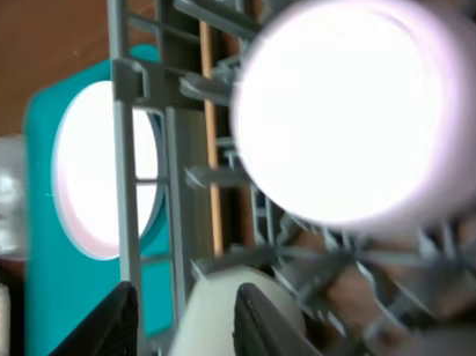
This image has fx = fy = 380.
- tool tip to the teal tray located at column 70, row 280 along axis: 29.6cm
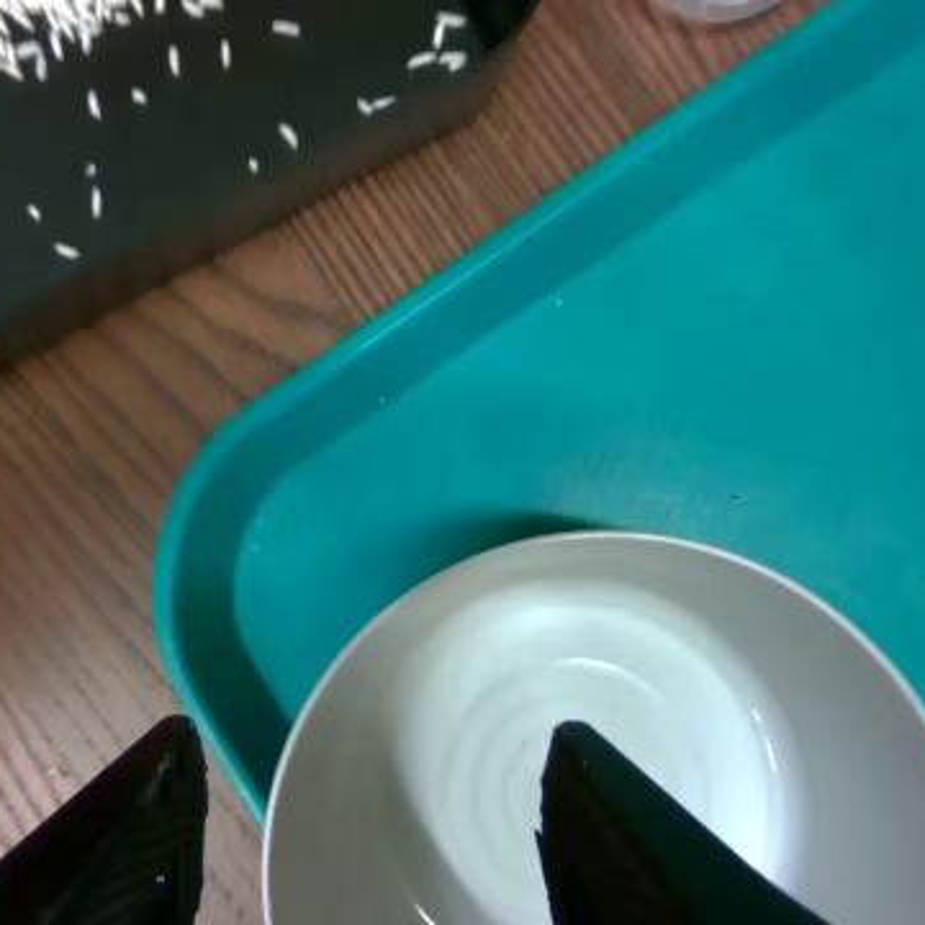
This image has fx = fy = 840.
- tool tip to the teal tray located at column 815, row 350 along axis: 11.2cm
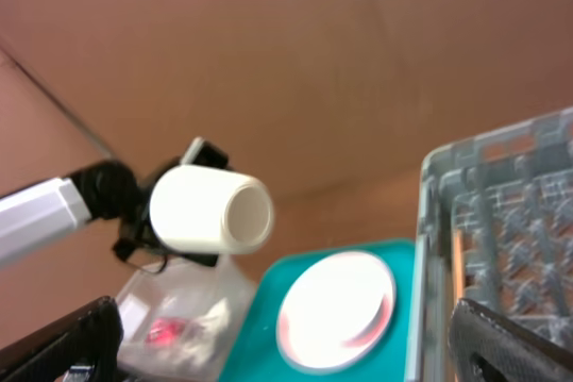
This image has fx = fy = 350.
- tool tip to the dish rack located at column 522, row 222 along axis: 28.9cm
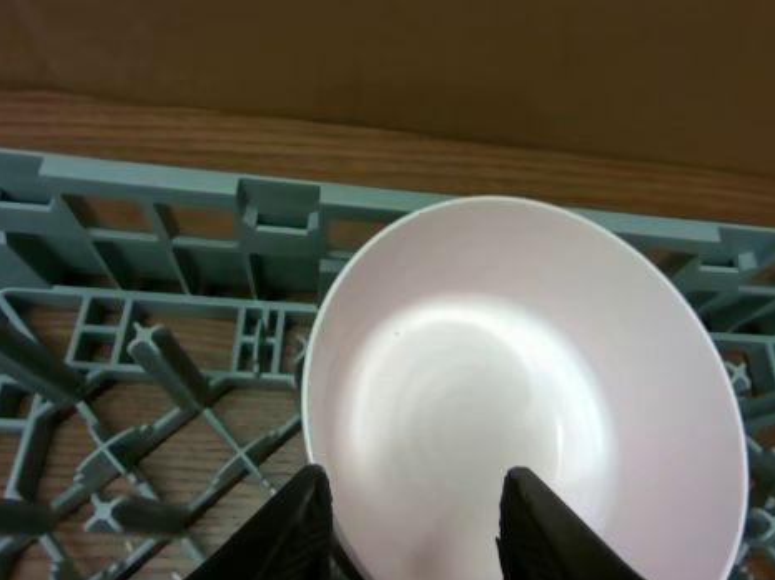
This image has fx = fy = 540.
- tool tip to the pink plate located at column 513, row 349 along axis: 8.8cm
